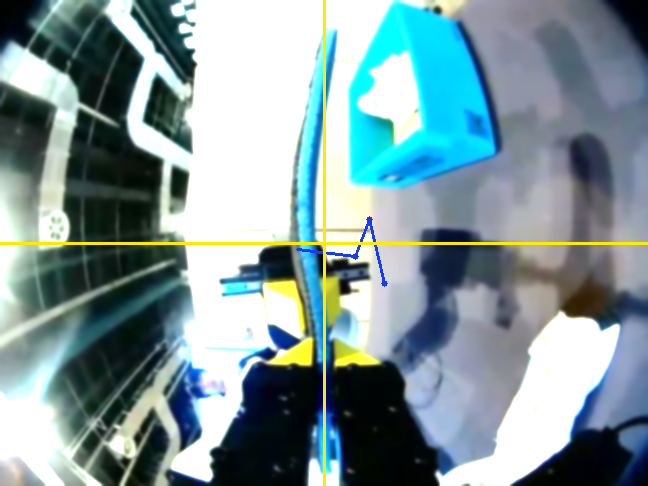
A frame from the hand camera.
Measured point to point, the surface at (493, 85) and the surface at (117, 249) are 537 centimetres apart.
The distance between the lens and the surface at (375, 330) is 80 centimetres.
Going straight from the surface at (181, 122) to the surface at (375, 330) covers 631 centimetres.
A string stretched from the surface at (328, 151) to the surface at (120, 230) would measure 443 centimetres.
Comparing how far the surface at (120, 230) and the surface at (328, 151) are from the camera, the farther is the surface at (120, 230).
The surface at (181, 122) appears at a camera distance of 466 centimetres.
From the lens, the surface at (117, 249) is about 344 centimetres away.
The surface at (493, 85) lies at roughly 25 centimetres from the camera.
